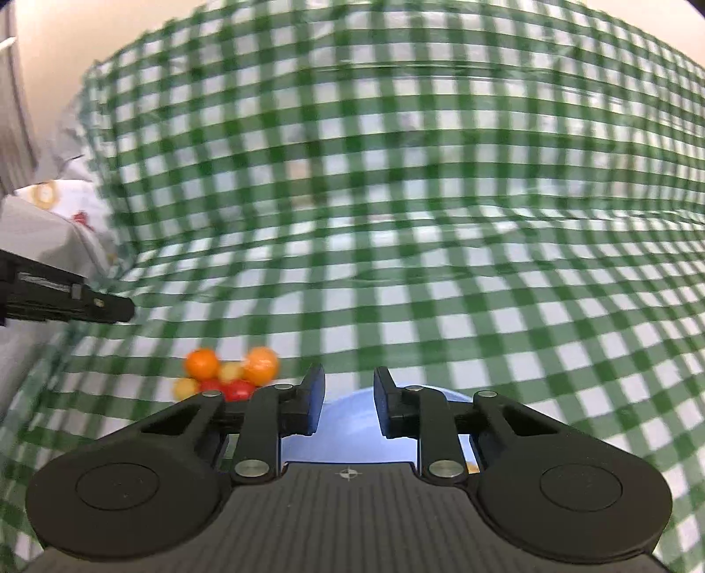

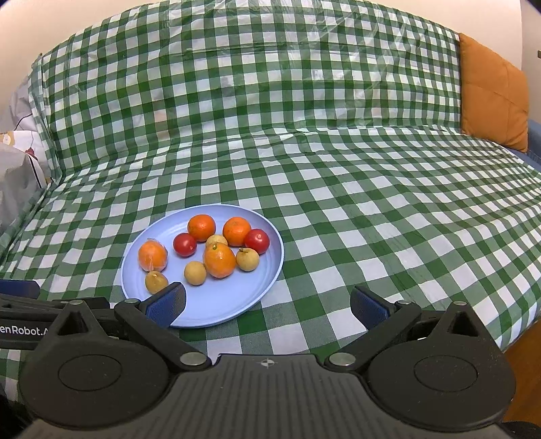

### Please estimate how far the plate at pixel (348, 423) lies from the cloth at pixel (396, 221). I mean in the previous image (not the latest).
Close to 0.327 m.

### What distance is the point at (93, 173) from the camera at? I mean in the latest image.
I'd estimate 0.536 m.

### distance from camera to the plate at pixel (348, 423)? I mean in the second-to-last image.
0.254 m or so.

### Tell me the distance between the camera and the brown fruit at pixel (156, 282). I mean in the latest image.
The brown fruit at pixel (156, 282) sits about 0.253 m away.

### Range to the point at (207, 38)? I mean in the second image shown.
It's roughly 0.501 m from the lens.

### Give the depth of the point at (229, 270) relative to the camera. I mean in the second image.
Its depth is about 0.275 m.

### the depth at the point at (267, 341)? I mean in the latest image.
Approximately 0.224 m.

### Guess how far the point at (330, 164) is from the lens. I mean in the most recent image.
The camera is 0.490 m from the point at (330, 164).

